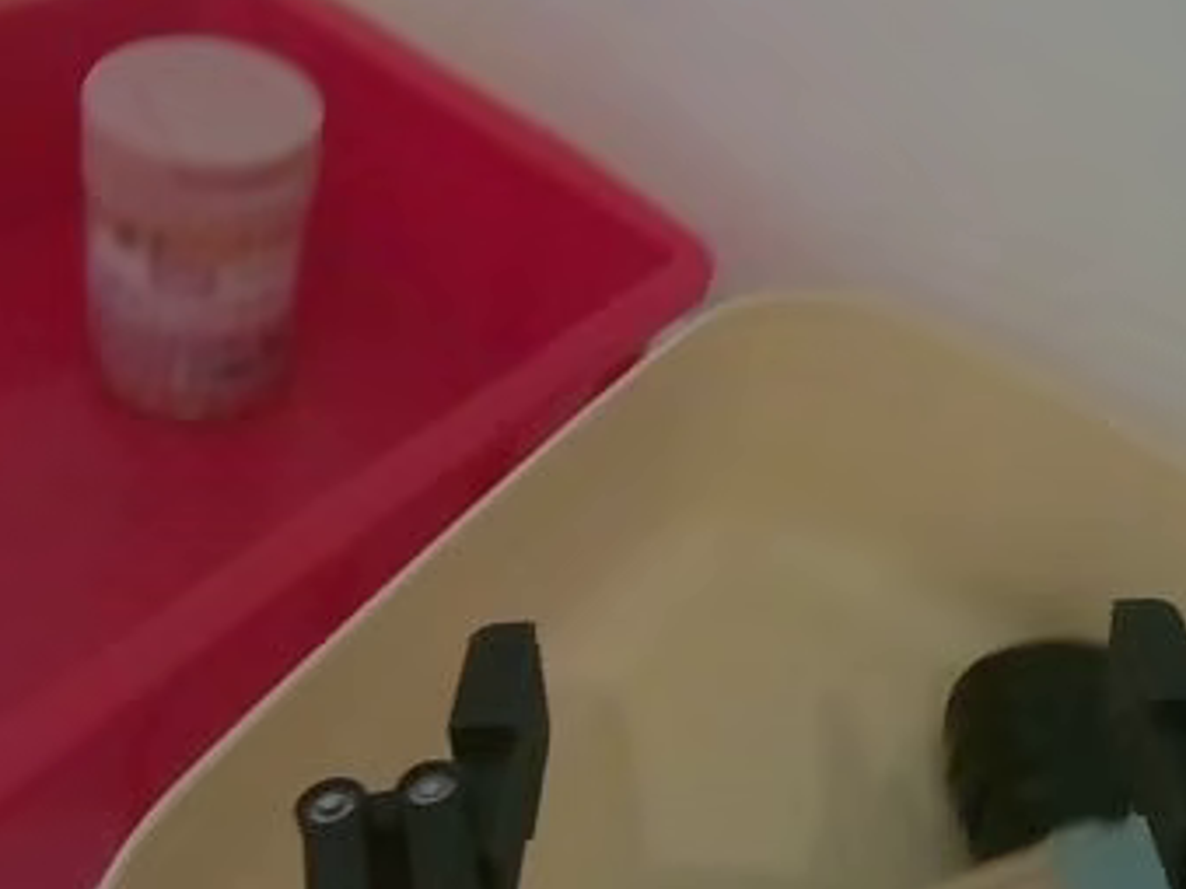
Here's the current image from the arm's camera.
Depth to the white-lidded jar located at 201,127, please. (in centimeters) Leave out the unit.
29.1
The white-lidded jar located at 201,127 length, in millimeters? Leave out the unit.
89
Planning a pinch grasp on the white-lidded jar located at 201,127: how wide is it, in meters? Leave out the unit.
0.044
